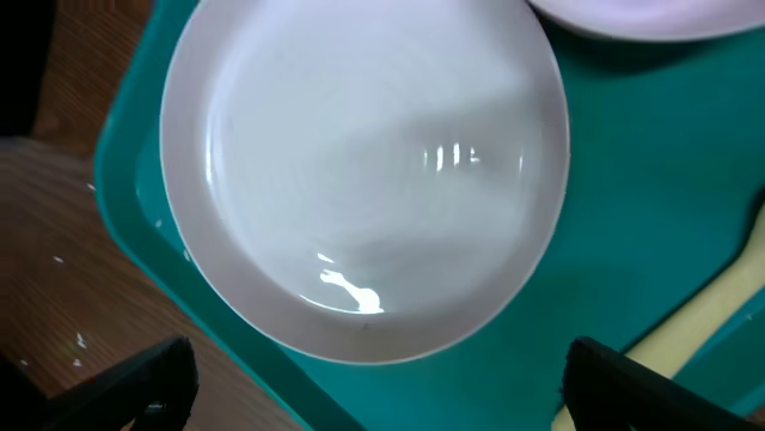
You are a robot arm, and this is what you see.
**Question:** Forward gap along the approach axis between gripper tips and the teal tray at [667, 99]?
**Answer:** Something like 7.7 cm.

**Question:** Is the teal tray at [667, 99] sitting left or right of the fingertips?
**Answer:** I'd say right.

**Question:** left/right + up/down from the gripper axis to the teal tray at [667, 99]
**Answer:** The gripper should go 10.7 cm right and 5.0 cm up.

